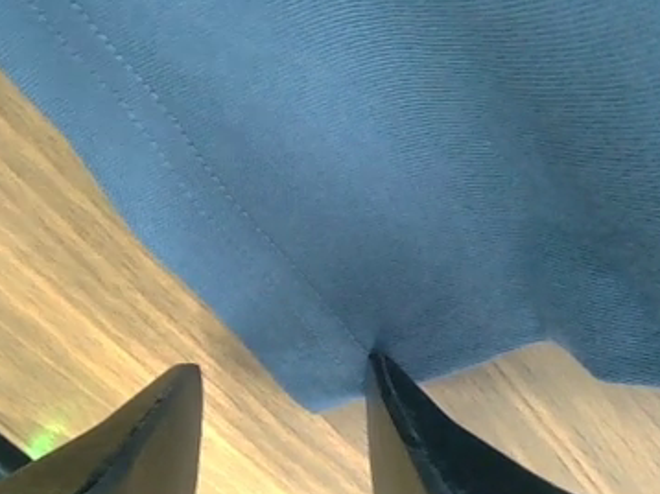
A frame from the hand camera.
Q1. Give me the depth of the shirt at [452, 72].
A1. 10.5 cm

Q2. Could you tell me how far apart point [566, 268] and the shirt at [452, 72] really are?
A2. 3.8 cm

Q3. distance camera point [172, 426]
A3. 11.1 cm

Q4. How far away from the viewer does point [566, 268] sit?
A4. 11.9 cm

